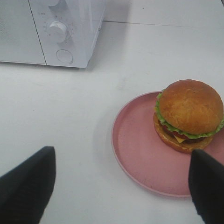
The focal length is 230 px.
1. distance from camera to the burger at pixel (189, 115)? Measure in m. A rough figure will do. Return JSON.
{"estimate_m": 0.32}
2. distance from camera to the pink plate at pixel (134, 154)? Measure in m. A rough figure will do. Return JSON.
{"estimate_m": 0.39}
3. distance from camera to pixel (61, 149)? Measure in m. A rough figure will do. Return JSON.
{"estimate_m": 0.41}
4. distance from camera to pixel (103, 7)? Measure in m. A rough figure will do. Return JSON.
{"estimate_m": 0.66}
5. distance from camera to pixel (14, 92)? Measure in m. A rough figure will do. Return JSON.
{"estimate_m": 0.50}
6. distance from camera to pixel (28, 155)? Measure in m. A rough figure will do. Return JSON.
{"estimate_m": 0.40}
